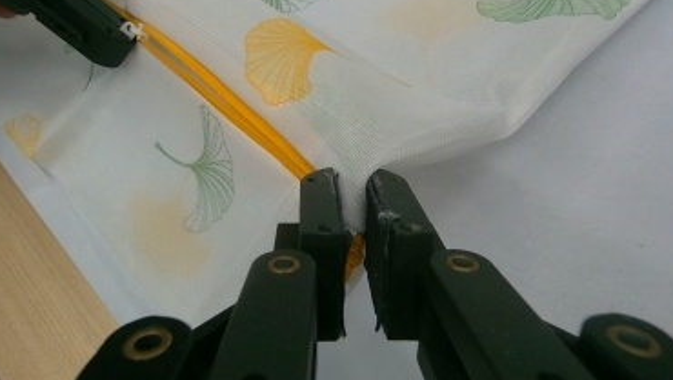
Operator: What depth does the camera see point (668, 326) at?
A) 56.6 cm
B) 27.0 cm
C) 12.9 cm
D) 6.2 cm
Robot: C
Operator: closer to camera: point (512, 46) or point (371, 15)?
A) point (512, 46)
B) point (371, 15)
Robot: A
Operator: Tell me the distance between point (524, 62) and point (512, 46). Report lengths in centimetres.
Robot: 1.1 cm
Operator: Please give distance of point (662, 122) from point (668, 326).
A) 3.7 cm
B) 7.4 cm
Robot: B
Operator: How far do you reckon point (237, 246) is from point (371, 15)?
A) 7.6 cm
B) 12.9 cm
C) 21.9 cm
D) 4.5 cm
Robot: B
